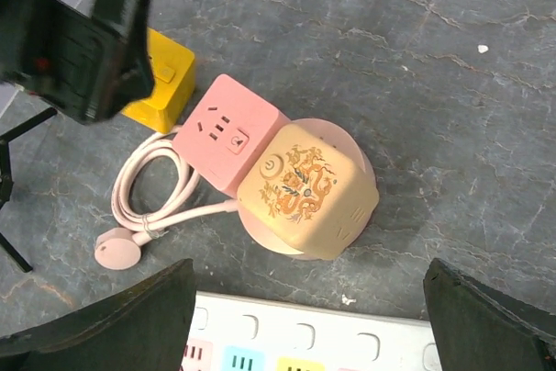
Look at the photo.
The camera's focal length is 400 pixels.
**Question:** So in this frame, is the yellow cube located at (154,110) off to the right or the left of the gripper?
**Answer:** left

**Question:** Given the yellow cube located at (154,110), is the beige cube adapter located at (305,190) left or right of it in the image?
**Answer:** right

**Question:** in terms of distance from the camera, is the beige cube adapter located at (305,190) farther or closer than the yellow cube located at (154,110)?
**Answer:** closer

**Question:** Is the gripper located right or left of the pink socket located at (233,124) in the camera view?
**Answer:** right

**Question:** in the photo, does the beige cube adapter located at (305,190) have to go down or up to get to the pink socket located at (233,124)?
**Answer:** up

